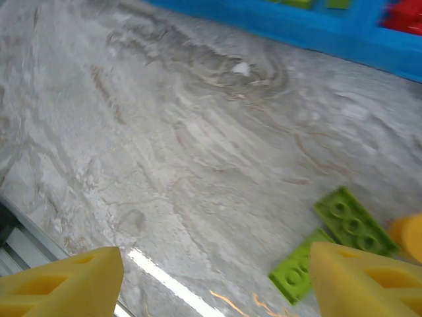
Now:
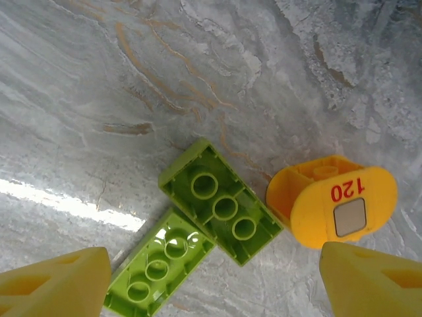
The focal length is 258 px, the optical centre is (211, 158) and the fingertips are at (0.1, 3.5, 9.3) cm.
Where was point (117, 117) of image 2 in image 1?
[290, 175]
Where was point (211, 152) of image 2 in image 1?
[344, 191]
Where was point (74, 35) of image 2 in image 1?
[276, 139]
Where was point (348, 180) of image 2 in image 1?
out of view
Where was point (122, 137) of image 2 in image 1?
[293, 185]
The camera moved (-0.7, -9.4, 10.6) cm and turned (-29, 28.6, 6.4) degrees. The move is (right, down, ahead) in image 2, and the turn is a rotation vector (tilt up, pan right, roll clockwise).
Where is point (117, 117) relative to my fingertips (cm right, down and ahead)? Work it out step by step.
In image 1: (290, 175)
Lens distortion: small
Without the rotation = (290, 175) rotated by (29, -28.6, -6.4) degrees = (150, 33)
Disparity in y = 33 - 117 = -84 px
Pixels from centre = 33 - 158 = -125 px
Depth = (focal length * move down - pixels from centre * move ahead) / disparity = (258 * (-9.4) - (-125) * 10.6) / (-84) = (-2425.2 - (-1325)) / (-84) = -1100.2 / (-84) = 13.1 cm
Right of the camera = (x - centre x) * depth / focal length = (117 - 211) * 13.1 / 258 = -4.8 cm
Down from the camera = (y - centre y) * depth / focal length = (117 - 158) * 13.1 / 258 = -2.1 cm
From the fingertips = (right, down, depth) - fingertips = (-4.8, -2.1, 13.1) - (0.1, 3.5, 9.3) = (-4.9, -5.6, 3.8) cm
Between the fingers? no
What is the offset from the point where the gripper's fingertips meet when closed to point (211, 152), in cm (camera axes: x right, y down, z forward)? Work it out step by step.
In image 1: (344, 191)
Lens distortion: small
Without the rotation = (344, 191) rotated by (29, -28.6, -6.4) degrees = (202, 49)
Disparity in y = 49 - 152 = -103 px
Pixels from centre = 49 - 158 = -109 px
Depth = (focal length * move down - pixels from centre * move ahead) / disparity = (258 * (-9.4) - (-109) * 10.6) / (-103) = (-2425.2 - (-1155.4)) / (-103) = -1269.8 / (-103) = 12.3 cm
Right of the camera = (x - centre x) * depth / focal length = (211 - 211) * 12.3 / 258 = 0.0 cm
Down from the camera = (y - centre y) * depth / focal length = (152 - 158) * 12.3 / 258 = -0.3 cm
From the fingertips = (right, down, depth) - fingertips = (0.0, -0.3, 12.3) - (0.1, 3.5, 9.3) = (-0.1, -3.8, 3.0) cm
Between the fingers? no
